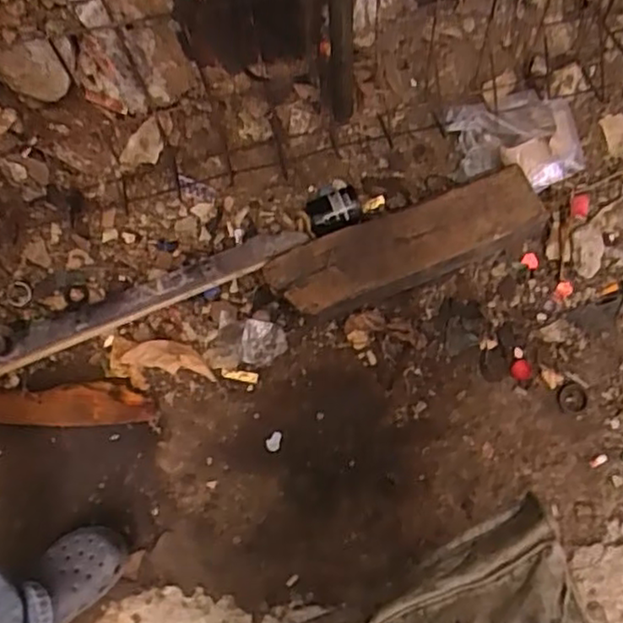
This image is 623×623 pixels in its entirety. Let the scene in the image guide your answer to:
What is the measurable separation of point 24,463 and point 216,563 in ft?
1.113

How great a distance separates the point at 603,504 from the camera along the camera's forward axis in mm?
1040

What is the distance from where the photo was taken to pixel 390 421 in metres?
1.087

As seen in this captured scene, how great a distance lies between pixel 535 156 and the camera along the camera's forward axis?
43.16 inches

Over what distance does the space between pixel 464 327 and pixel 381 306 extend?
0.143 meters

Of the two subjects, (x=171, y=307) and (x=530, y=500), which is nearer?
(x=530, y=500)

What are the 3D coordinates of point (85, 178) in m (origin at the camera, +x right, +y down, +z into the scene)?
(-0.365, -0.215, 1.083)

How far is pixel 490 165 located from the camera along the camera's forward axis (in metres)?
1.144

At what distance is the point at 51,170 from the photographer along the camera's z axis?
1059mm

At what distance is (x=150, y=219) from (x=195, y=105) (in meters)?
0.205

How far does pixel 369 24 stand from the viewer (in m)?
0.947

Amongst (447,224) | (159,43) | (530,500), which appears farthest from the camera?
(447,224)

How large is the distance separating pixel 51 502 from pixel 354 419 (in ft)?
1.591

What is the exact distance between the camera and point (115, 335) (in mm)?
1102

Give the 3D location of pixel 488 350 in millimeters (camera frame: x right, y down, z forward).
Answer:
(291, 64, 1106)

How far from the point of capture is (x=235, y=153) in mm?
1120

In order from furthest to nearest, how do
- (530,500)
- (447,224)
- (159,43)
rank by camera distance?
(447,224) → (159,43) → (530,500)

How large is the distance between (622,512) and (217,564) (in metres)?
0.622

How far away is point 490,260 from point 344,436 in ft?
1.261

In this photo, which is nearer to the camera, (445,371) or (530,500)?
(530,500)

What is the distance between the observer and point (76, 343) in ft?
3.548

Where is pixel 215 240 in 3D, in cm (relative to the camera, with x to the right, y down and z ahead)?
(-16.2, -12.1, 113.5)

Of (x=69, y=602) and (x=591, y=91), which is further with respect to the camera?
(x=591, y=91)
